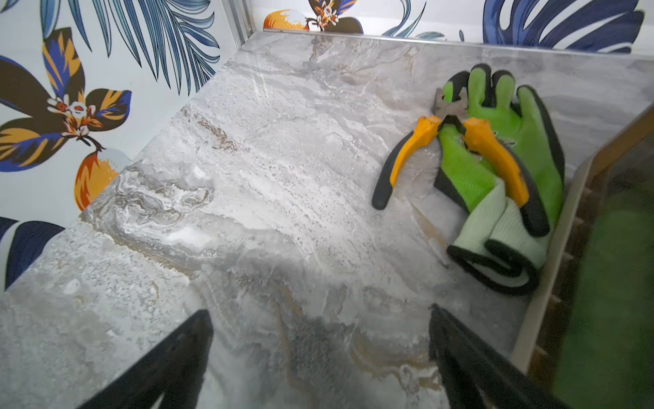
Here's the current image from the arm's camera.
Prompt: which one closer to camera, point (495,259) or point (165,134)?
Response: point (495,259)

Prompt: What distance separates point (367,185) from point (158,178)?
Response: approx. 19.5 cm

Prompt: Point (158,178) — depth?
Response: approx. 21.7 cm

Prompt: In this picture, how far from the camera is point (560,202)?
Response: approx. 16.9 cm

Prompt: What's the distance to point (481,347) from the camera position?
Response: approx. 7.4 cm

Prompt: What's the spatial distance between point (495,259) and point (481,347)?
Response: approx. 8.3 cm

